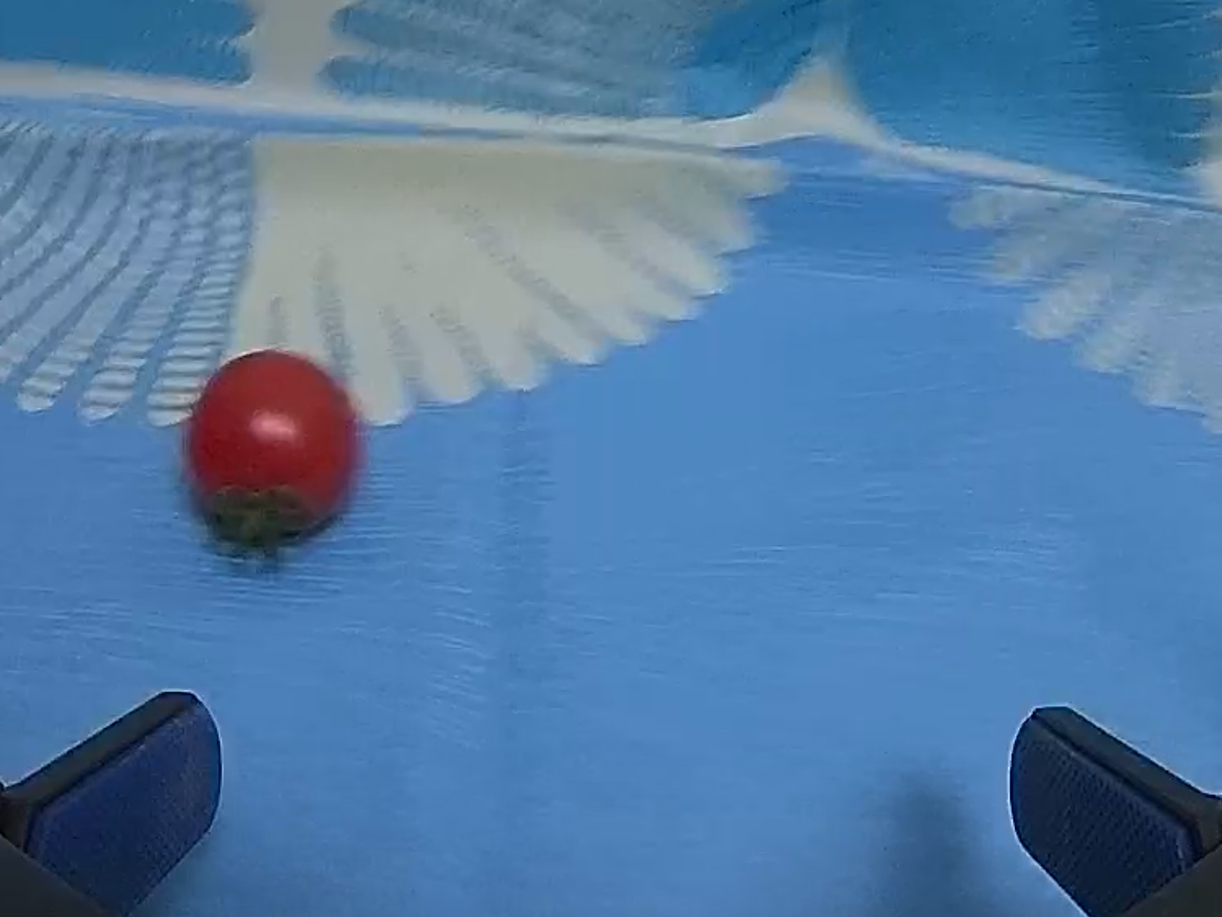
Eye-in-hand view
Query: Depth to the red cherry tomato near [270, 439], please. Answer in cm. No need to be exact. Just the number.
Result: 19
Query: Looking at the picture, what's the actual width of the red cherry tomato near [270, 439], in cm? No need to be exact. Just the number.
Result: 3
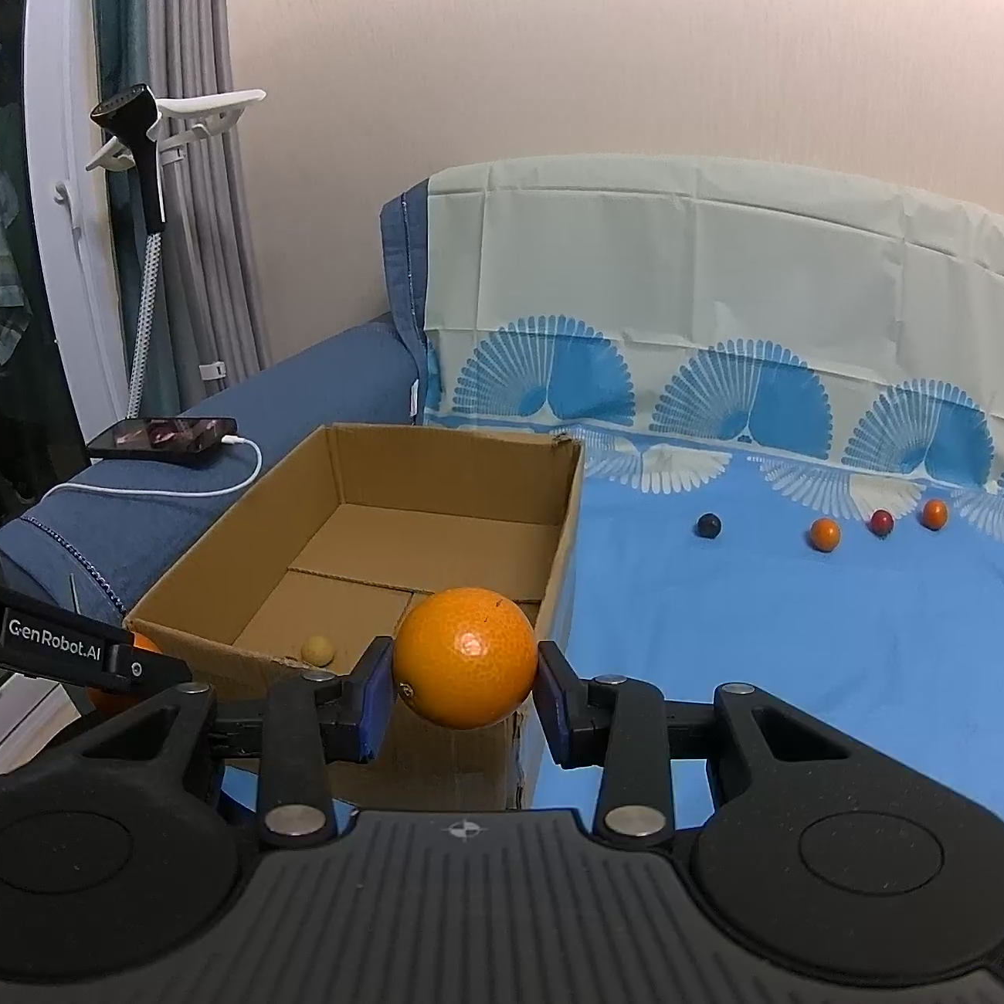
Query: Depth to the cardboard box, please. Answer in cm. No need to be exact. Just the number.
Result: 64
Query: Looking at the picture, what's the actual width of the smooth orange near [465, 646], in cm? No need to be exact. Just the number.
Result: 3
